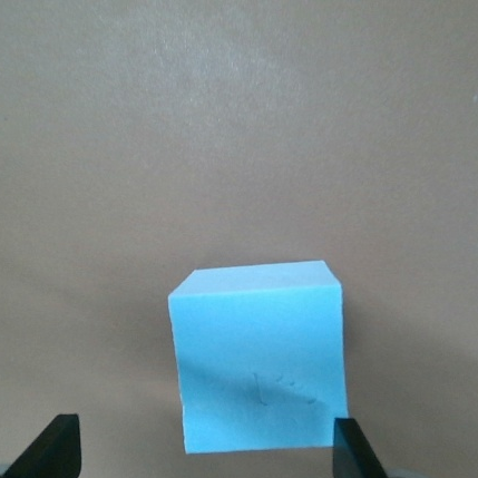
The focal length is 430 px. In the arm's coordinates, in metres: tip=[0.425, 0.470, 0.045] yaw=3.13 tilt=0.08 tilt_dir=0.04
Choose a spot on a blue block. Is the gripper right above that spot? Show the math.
Blue block: pixel (259, 355)
Spot straight below the gripper: (210, 426)
Error right in the picture ≈ 0.019 m
Error up in the picture ≈ 0.031 m
Picture right, in the arm's axes = (cos(yaw), sin(yaw)) = (cos(3.13), sin(3.13)) = (-1.000, 0.012)
Picture up, in the arm's axes = (-sin(yaw), cos(yaw)) = (-0.012, -1.000)
Move = error right × picture right + error up × picture up = 0.019 × (-1.000, 0.012) + 0.031 × (-0.012, -1.000) = (-0.019, -0.031) m
Target = tip + move = (0.425, 0.470) + (-0.019, -0.031) = (0.406, 0.439) m
Length of the move = √((-0.019)² + (-0.031)²) = 0.036 m
Lined up (within 0.02 m)? 0.036 ≥ 0.02, so no
